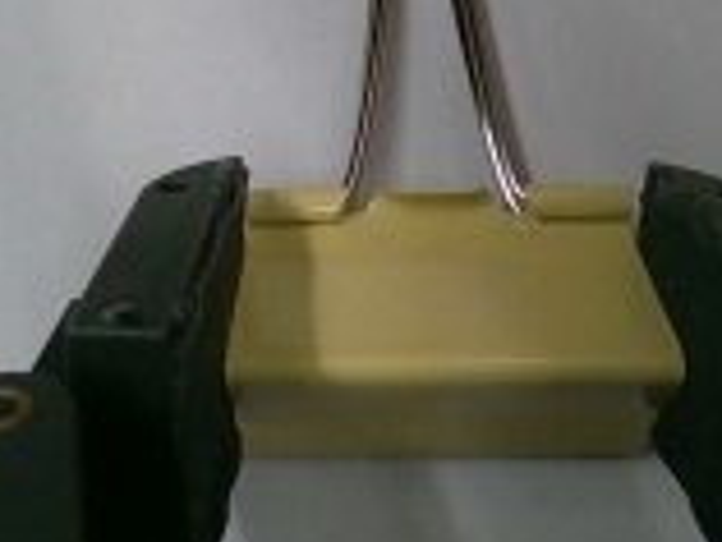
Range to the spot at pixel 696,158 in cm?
Approximately 11.7 centimetres
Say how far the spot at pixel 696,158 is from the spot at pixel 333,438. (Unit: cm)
Approximately 5.5 centimetres
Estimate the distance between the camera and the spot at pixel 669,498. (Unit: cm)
Approximately 10.5 centimetres
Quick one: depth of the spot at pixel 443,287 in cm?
Approximately 8.2 centimetres
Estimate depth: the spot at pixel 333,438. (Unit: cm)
Approximately 9.6 centimetres
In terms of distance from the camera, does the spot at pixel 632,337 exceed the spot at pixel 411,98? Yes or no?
No
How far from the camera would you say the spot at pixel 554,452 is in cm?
Approximately 10.6 centimetres
